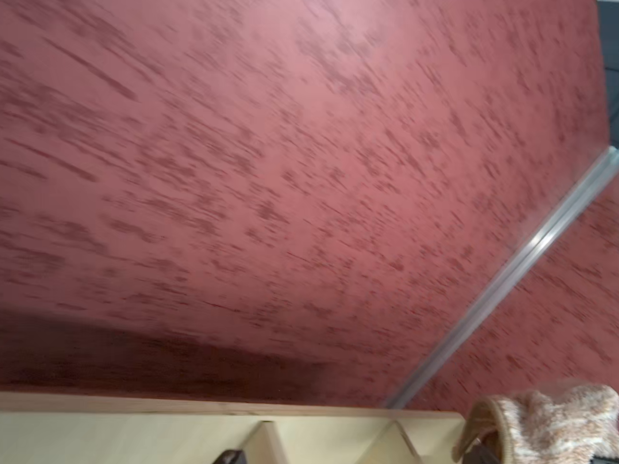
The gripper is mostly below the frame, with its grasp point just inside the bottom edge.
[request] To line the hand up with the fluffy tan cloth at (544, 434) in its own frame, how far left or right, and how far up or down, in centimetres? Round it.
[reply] right: 13 cm and down: 11 cm
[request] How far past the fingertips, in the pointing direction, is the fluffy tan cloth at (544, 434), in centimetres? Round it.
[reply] about 10 cm
